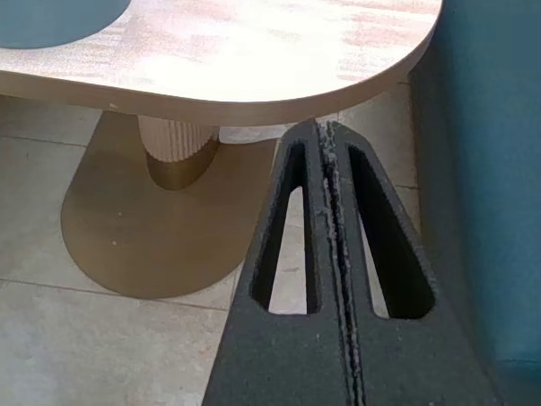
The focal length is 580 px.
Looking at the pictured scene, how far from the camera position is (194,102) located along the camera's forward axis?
1.047 feet

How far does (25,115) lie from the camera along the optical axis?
1266mm

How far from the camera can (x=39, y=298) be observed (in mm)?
1025

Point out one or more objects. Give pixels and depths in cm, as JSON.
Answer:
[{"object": "table", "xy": [321, 19], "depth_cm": 36.0}]

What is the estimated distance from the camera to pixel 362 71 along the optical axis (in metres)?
0.336

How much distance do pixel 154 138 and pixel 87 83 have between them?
2.560ft

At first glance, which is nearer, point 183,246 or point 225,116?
point 225,116

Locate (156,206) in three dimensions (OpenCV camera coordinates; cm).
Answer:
(-23.3, 0.5, 116.0)

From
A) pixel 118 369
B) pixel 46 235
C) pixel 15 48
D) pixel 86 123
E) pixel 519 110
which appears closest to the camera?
pixel 15 48

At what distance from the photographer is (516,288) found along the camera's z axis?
23.56 inches

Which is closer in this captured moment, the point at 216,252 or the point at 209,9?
the point at 209,9

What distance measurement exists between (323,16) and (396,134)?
99.4cm

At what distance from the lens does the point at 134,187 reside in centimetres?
118.4

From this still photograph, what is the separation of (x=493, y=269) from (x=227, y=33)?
0.421m

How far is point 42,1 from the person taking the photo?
309mm

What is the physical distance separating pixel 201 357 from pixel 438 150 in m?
0.514

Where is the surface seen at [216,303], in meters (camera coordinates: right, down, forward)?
(-0.099, 0.177, 1.041)

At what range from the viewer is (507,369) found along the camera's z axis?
58.1 centimetres
